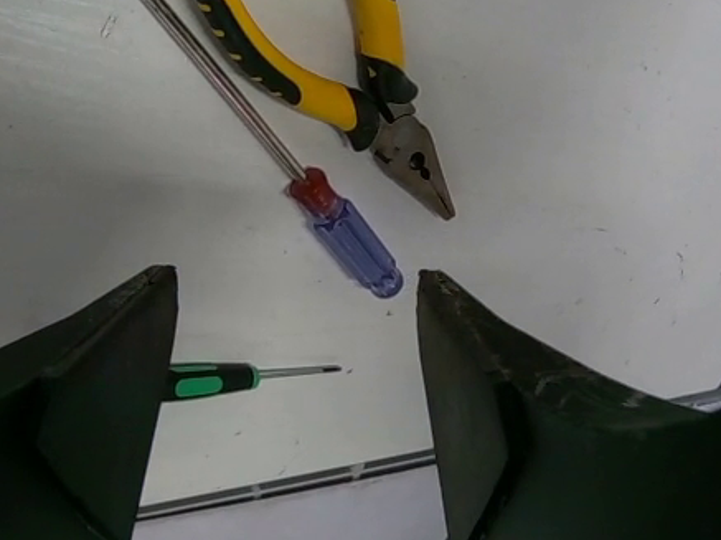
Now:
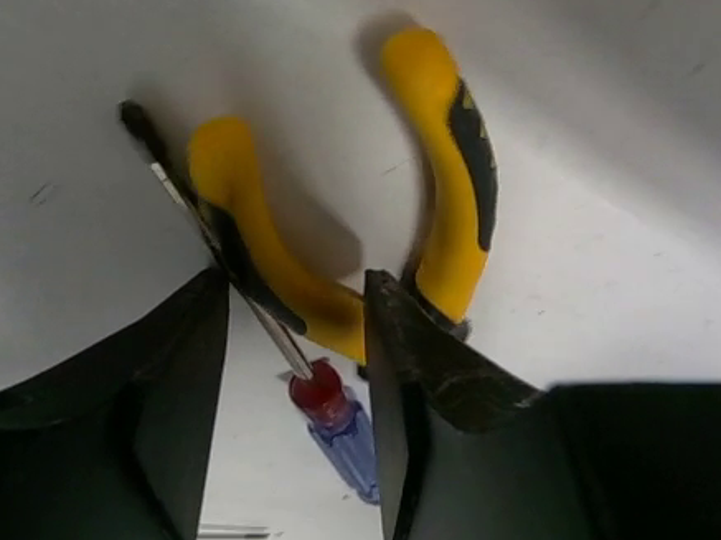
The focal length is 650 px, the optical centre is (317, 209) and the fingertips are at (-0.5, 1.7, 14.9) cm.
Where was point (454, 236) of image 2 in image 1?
out of view
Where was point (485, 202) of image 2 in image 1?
out of view
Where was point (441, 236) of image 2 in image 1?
out of view
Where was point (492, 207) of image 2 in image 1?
out of view
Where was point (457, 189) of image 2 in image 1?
out of view
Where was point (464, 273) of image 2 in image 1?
[386, 22]
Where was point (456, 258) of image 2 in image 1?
[375, 11]
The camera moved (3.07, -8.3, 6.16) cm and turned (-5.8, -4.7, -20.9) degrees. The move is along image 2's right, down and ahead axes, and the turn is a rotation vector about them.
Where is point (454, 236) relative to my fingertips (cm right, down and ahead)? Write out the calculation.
In image 1: out of view, so can't triangulate
Depth by eye ≈ 14.1 cm
Right of the camera = (x − centre x) × depth / focal length = (454 − 317) × 14.1 / 650 = 3.0 cm
Down from the camera = (y − centre y) × depth / focal length = (236 − 209) × 14.1 / 650 = 0.6 cm
Offset = (right, down, depth) − fingertips = (3.0, 0.6, 14.1) − (-0.5, 1.7, 14.9) = (3.5, -1.1, -0.8) cm
If I closed now, would that point be between the fingertips? maybe
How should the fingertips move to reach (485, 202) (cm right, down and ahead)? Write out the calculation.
In image 1: out of view, so can't triangulate
Depth by eye ≈ 13.6 cm
Right of the camera = (x − centre x) × depth / focal length = (485 − 317) × 13.6 / 650 = 3.5 cm
Down from the camera = (y − centre y) × depth / focal length = (202 − 209) × 13.6 / 650 = -0.1 cm
Offset = (right, down, depth) − fingertips = (3.5, -0.1, 13.6) − (-0.5, 1.7, 14.9) = (4.0, -1.8, -1.3) cm
If I closed now, would that point be between the fingertips? no
